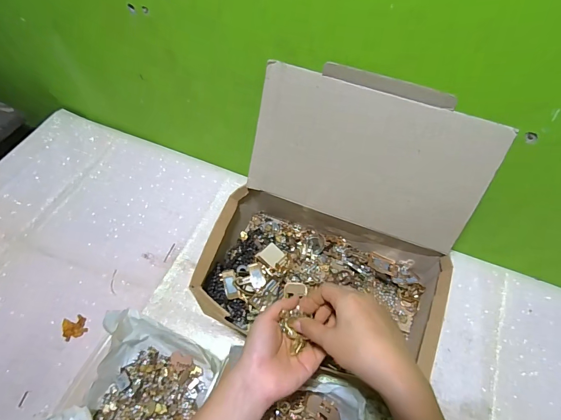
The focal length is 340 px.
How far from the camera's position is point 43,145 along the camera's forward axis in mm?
710

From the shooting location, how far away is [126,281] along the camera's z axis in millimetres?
577

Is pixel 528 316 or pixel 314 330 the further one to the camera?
pixel 528 316

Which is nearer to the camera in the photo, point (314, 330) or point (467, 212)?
point (314, 330)

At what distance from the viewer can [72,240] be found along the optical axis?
0.613 metres

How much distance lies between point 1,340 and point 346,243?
0.551m

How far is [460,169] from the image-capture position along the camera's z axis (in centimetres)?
42.5

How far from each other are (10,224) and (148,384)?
395 mm

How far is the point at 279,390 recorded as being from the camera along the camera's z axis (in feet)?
1.093

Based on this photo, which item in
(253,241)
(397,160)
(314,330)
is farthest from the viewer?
(253,241)

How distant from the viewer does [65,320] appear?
54.1cm

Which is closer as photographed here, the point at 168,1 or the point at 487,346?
the point at 168,1

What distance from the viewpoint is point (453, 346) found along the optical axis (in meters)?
0.519

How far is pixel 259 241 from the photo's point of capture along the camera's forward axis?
569 mm

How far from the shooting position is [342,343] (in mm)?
298

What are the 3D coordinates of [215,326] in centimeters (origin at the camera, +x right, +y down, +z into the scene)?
(-10.0, 18.2, 53.8)

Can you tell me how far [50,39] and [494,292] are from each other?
0.877m

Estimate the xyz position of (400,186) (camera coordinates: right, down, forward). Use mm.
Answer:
(165, -32, 465)

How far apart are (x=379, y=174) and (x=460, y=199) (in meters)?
0.107

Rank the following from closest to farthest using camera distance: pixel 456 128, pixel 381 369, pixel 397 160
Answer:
pixel 381 369 < pixel 456 128 < pixel 397 160

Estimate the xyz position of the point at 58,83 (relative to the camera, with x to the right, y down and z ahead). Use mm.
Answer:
(-451, -258, 717)

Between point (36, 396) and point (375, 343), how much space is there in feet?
1.616

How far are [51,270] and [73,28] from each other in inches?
15.67
